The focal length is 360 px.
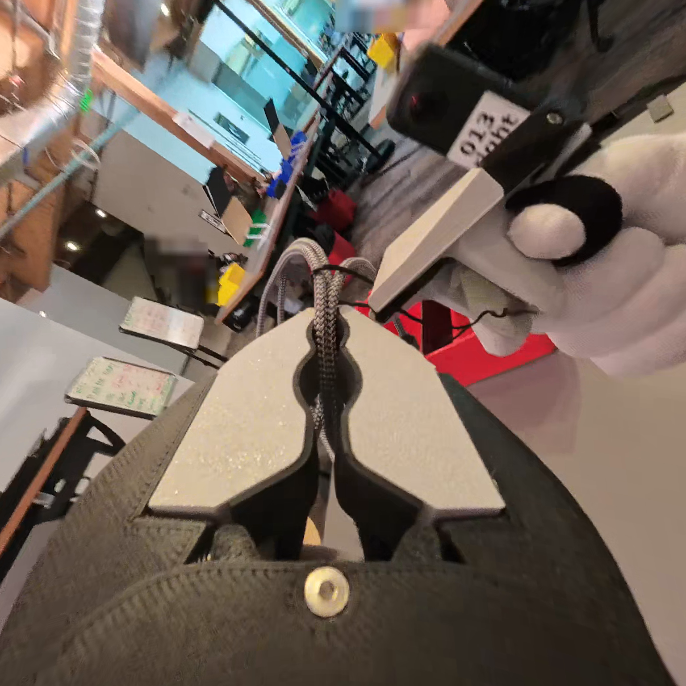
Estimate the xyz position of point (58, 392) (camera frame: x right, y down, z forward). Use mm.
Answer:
(-3104, 551, 3795)

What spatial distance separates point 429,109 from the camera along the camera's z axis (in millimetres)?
207

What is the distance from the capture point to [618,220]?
5.34 inches

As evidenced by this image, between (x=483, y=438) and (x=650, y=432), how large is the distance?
0.364 metres

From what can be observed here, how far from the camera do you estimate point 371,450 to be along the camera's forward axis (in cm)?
7.4

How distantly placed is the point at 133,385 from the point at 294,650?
5.133 feet

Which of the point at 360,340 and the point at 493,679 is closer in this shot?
the point at 493,679

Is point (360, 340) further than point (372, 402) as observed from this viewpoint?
Yes

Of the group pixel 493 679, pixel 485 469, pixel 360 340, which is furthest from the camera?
pixel 360 340

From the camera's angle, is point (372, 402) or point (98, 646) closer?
point (98, 646)

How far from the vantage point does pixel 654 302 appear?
0.489 feet

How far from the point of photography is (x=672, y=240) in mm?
158

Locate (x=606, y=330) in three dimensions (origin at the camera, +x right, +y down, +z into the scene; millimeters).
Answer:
(114, -5, 161)

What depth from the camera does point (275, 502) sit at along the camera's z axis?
67 mm

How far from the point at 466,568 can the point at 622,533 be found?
0.370m

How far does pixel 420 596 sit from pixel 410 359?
5.9 cm

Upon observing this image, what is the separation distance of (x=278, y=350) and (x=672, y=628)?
0.371 metres

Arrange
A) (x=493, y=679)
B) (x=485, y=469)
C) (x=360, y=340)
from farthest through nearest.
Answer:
(x=360, y=340), (x=485, y=469), (x=493, y=679)

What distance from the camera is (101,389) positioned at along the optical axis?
1.299 m

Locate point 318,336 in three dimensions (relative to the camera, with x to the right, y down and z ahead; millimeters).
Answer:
(-8, -2, 115)

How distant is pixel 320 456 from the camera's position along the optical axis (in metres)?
0.820

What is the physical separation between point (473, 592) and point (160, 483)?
0.055 m

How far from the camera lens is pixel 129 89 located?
3697mm
